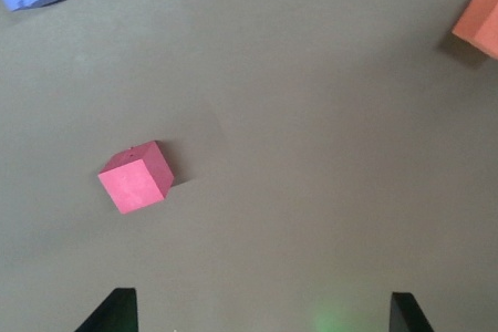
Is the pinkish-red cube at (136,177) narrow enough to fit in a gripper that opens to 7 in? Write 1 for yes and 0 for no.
1

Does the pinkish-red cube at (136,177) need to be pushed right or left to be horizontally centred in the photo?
right

